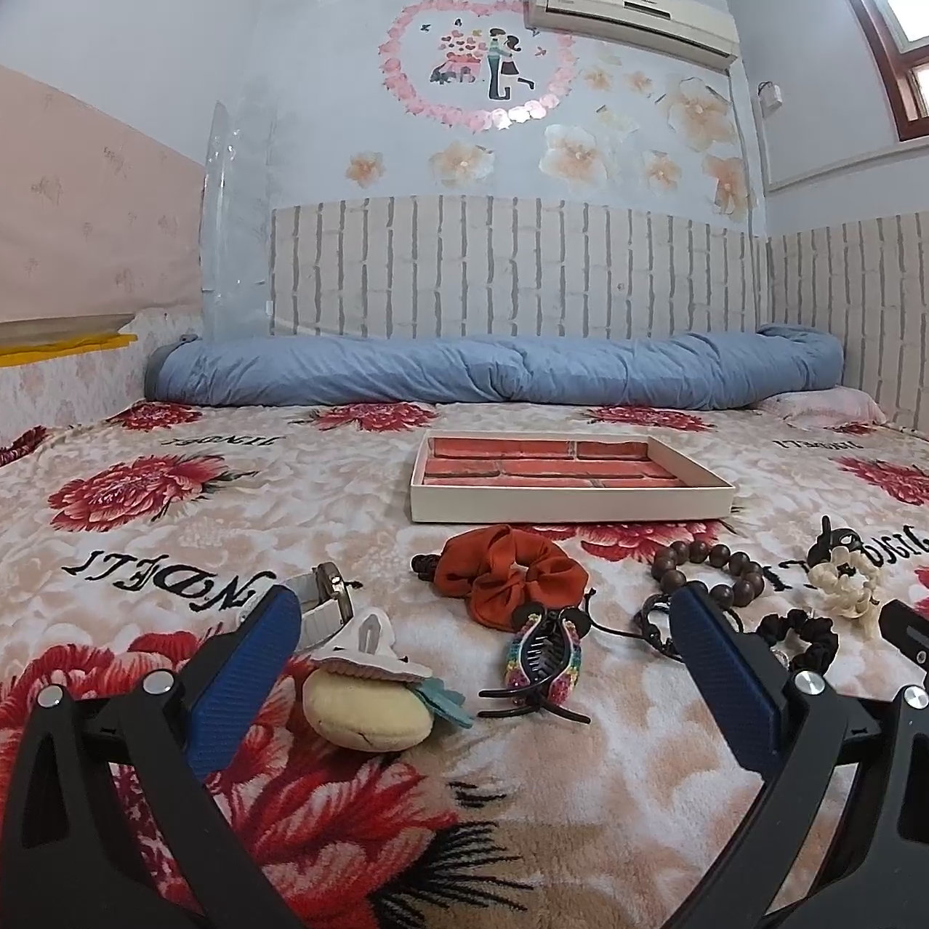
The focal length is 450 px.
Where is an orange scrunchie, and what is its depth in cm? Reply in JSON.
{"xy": [476, 569], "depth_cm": 27.8}
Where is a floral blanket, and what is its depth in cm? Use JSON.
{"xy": [512, 815], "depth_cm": 13.2}
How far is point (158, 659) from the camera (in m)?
0.188
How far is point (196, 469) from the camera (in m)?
0.510
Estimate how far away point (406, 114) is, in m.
1.180
